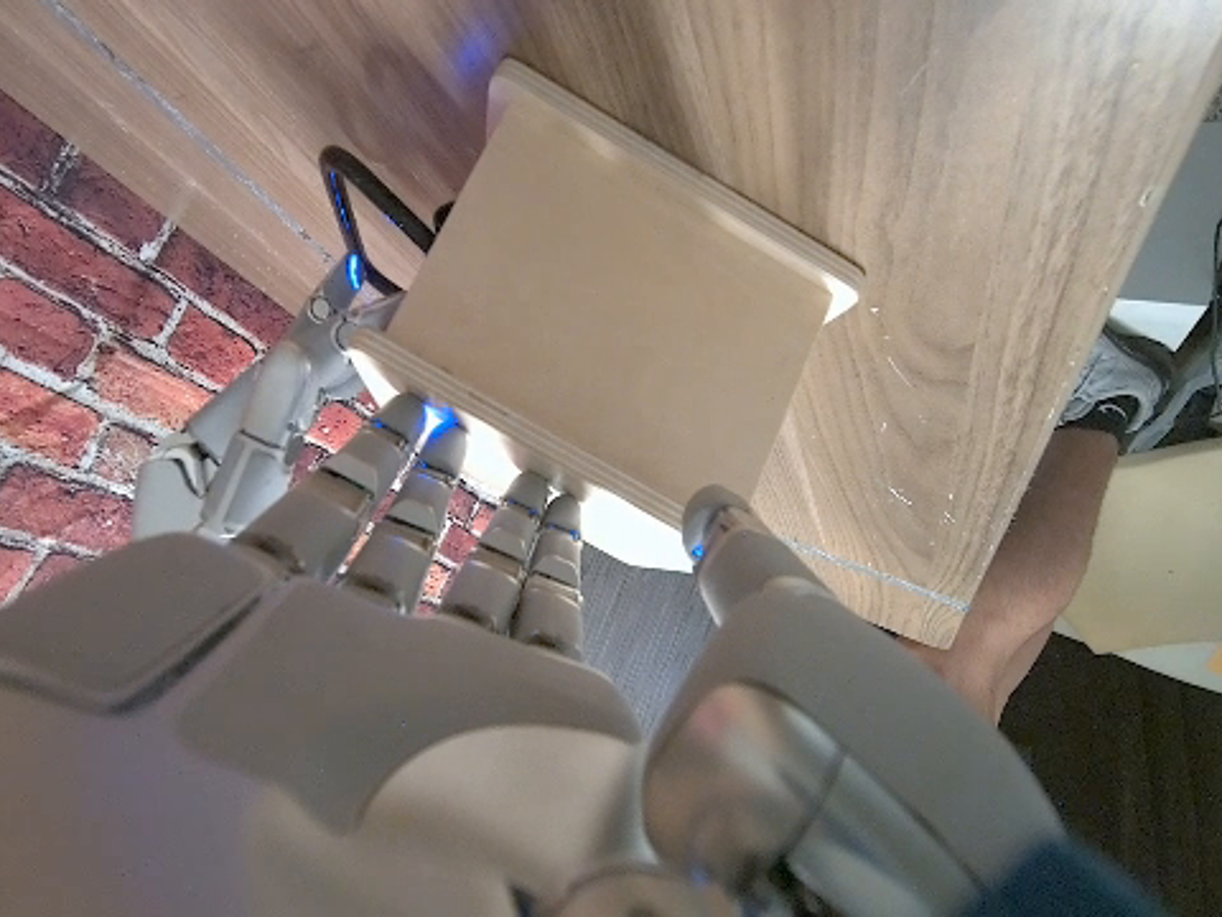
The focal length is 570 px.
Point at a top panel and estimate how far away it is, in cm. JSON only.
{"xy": [619, 317], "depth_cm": 18.6}
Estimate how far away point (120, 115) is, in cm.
40.5
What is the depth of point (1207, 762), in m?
1.632
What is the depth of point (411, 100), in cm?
24.2
